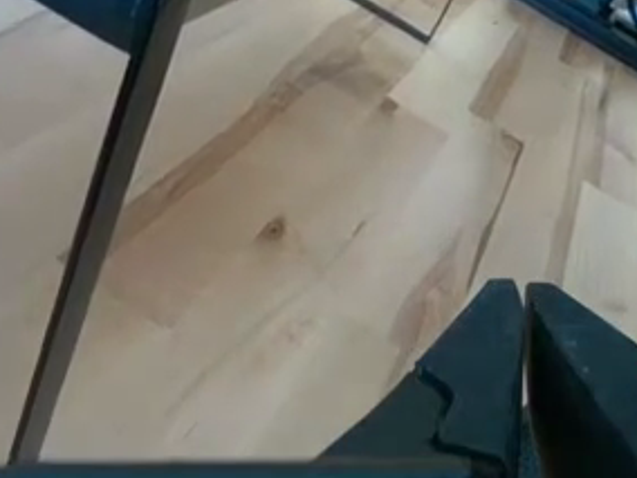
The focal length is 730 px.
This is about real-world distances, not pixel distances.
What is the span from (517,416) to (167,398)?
0.152 metres

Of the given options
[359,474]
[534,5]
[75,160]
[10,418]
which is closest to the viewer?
[359,474]

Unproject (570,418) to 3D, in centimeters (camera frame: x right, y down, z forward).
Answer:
(2.7, 1.9, 7.4)

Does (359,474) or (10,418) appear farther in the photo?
(10,418)

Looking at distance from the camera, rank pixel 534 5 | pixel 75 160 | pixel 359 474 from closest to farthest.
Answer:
pixel 359 474 → pixel 75 160 → pixel 534 5

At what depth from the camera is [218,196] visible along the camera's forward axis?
0.894ft

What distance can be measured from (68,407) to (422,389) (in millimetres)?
145

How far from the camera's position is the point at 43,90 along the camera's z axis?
27.2 centimetres

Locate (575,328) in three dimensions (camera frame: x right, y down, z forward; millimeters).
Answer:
(31, 11, 84)

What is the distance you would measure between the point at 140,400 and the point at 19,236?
0.061 metres

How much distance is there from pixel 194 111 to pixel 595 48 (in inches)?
18.37

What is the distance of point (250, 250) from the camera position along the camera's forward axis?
25.7 centimetres

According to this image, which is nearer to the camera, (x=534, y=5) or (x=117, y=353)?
(x=117, y=353)

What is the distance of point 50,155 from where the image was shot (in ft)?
0.822

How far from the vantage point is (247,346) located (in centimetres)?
22.6

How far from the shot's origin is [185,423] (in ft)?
0.660

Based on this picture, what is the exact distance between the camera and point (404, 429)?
6.4cm

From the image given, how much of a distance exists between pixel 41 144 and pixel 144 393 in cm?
9.7

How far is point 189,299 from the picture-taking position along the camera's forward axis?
0.756 ft

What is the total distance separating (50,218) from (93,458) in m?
0.079

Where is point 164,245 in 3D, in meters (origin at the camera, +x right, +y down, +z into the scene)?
(-0.047, 0.002, 0.242)

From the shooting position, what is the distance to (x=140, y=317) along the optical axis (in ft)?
0.719

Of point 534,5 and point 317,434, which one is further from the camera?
point 534,5
